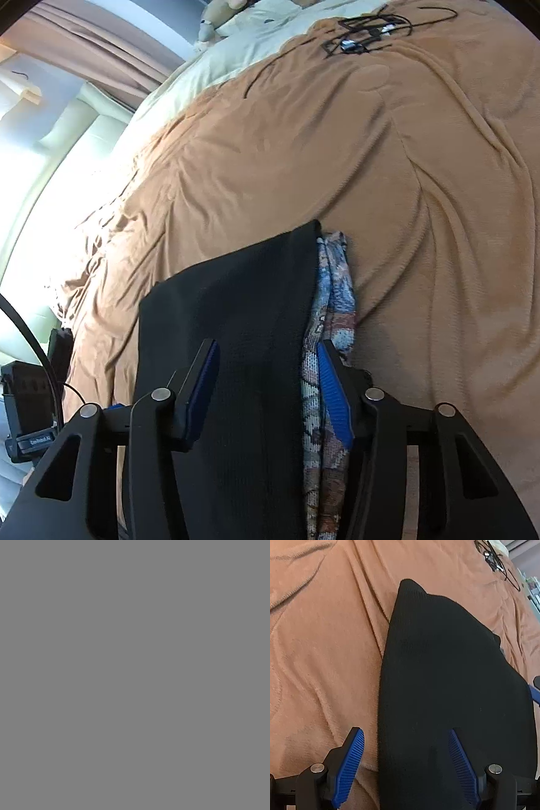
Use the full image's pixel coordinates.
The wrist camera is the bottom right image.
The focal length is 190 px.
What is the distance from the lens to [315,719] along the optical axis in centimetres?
12.2

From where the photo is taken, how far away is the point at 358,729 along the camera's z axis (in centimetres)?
10.4

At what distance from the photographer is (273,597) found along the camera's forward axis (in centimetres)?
12.1

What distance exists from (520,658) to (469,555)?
269 mm

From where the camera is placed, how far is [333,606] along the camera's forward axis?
0.155 metres

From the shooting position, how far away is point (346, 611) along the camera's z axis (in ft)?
0.531

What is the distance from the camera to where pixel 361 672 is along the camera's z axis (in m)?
0.155

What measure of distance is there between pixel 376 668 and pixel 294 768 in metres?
0.105

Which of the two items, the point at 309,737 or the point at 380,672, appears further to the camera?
the point at 380,672

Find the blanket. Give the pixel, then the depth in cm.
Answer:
[279,621], 12.3 cm

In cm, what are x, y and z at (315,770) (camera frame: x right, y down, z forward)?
(-3.8, 4.1, 6.8)

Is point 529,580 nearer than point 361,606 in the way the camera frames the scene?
No

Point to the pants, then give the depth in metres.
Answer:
[451,683], 0.181 metres

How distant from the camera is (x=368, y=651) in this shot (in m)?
0.165

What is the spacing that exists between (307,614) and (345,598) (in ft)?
0.138

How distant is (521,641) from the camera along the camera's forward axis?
423mm

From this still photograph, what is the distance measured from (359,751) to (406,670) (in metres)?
0.083

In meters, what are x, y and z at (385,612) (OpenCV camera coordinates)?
(-0.020, -0.064, 0.186)

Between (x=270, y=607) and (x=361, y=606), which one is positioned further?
(x=361, y=606)
